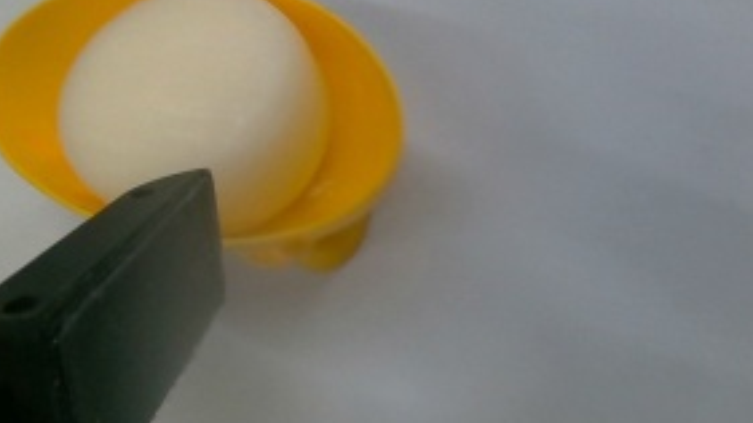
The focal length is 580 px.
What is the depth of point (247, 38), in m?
0.149
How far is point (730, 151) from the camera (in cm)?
18.3
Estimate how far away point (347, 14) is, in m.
0.224
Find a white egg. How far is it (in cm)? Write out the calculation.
Pixel: (191, 95)
Edge pixels: (73, 67), (324, 134)
Span in the image = √((324 - 73)² + (134 - 67)²) = 260 px
Actual span ≈ 6.8 cm
Depth = focal length · actual span / span in the image = 580 · 6.8 / 260 = 15.2 cm
